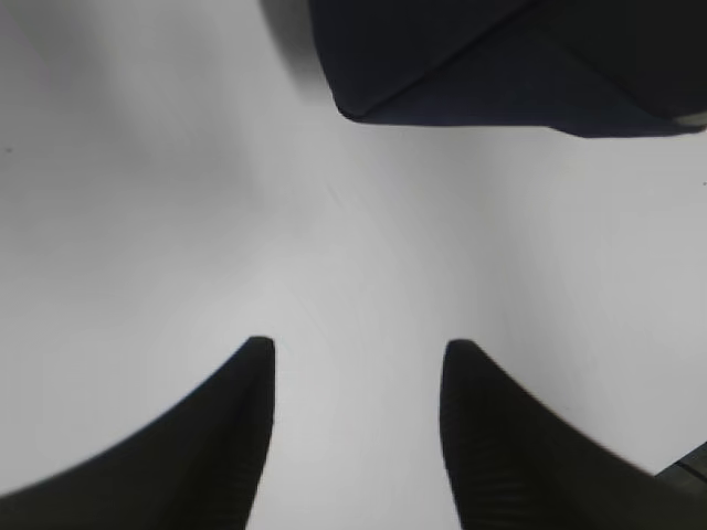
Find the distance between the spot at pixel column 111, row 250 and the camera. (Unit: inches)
8.5 inches

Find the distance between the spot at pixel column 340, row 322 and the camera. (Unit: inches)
9.8 inches

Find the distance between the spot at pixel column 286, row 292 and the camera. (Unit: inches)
9.5 inches

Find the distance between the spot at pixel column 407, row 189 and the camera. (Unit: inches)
10.1 inches

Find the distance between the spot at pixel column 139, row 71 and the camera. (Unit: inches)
8.5 inches

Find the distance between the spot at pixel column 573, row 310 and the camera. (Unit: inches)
11.5 inches

